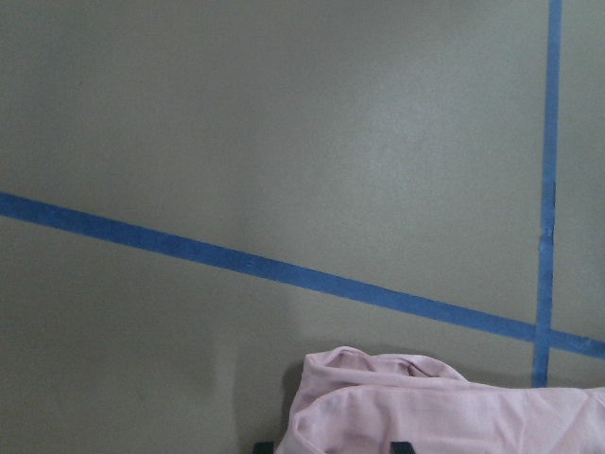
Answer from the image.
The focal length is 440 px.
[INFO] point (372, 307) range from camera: 221 mm.
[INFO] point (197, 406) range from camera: 192 mm.
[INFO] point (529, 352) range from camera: 239 mm.
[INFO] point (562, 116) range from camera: 281 mm.
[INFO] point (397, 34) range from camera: 261 mm.
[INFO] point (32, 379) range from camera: 179 mm.
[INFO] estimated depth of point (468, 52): 272 mm.
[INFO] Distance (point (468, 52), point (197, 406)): 251 mm.
